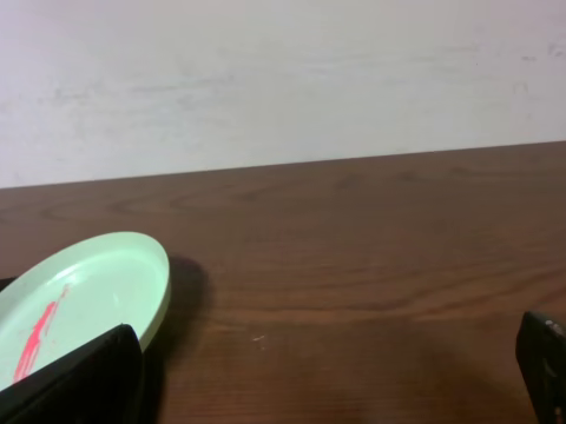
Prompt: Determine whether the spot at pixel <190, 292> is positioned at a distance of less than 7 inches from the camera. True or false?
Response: False.

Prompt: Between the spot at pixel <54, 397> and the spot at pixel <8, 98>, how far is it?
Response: Approx. 27.3 inches.

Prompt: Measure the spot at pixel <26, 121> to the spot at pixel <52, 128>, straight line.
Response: Approx. 1.6 inches.

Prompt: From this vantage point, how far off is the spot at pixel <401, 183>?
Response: Approx. 20.1 inches.

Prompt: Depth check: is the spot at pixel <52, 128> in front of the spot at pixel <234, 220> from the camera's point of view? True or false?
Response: False.

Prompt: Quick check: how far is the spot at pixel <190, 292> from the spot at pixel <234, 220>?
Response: Approx. 5.1 inches.

